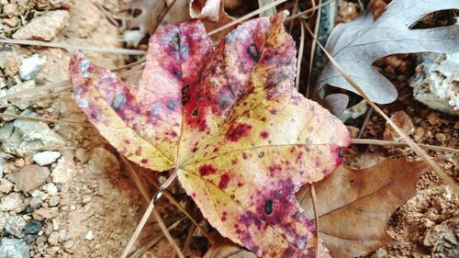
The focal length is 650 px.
What's the grasp width for the pebble @ 43,26? (in mm) No need to be exact. Number only.
10
What's the grasp width for the brown leaf fragment @ 362,205? (in mm) No need to be exact. Number only.
45
How far into the scene is the fallen maple leaf @ 224,129, counting from the camera? (in mm) No need to be exact. Number only.
237
Please report the distance between the lens and the pebble @ 43,26. (in mm) No need to be exact. Number only.
257
